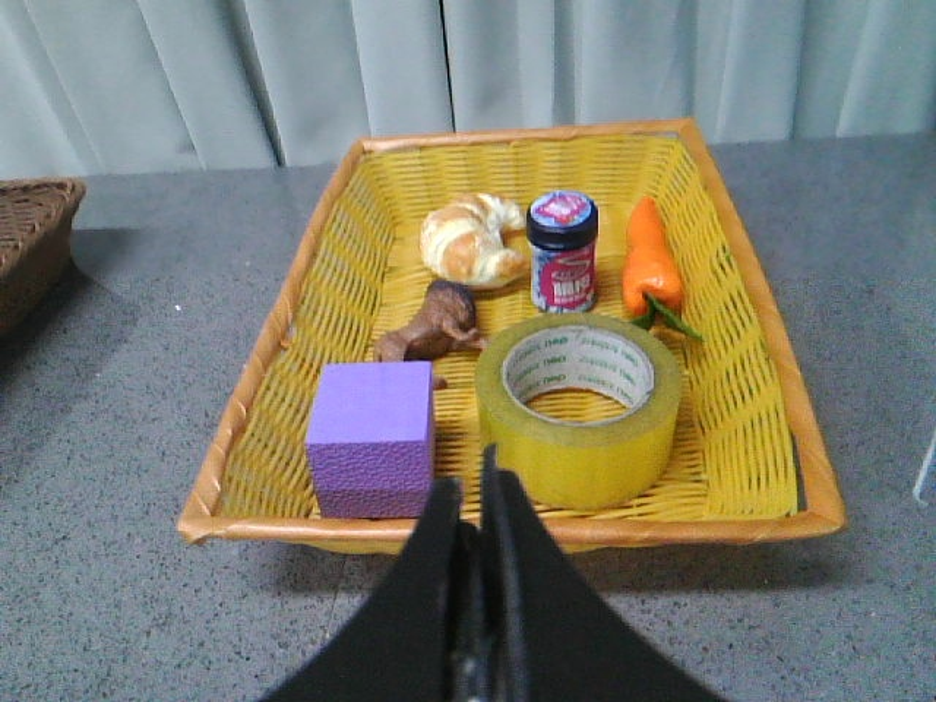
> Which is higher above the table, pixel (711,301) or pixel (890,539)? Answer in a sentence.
The one that's higher is pixel (711,301).
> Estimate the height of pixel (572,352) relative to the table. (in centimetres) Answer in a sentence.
Measured up from the table, pixel (572,352) is at 4.1 cm.
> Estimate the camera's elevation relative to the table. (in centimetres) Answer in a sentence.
The camera is 31.9 cm above the table.
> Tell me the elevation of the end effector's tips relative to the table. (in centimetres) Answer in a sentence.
To bring its tips level with the table, the hand must descend 22.2 cm.
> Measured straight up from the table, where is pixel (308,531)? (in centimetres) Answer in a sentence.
Pixel (308,531) is 6.8 cm above the table.
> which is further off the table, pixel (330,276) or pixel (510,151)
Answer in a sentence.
The one that's higher is pixel (510,151).
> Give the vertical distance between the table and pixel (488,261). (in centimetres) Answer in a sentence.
Pixel (488,261) is 4.3 cm above the table.
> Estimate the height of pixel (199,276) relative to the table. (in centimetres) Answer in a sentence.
Measured up from the table, pixel (199,276) is at 0.0 cm.
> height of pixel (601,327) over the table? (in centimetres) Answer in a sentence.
Measured up from the table, pixel (601,327) is at 5.7 cm.
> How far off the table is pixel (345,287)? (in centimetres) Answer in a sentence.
Pixel (345,287) is 3.5 cm above the table.
